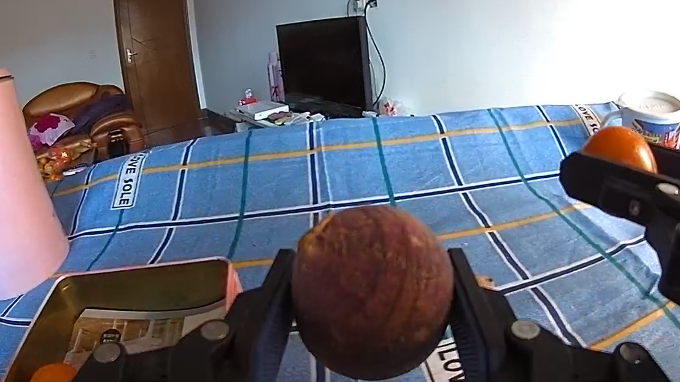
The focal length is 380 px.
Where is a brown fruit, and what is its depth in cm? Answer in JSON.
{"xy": [372, 279], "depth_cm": 8.3}
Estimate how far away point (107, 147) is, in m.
2.550
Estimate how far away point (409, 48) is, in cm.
162.1
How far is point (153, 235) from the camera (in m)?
0.340
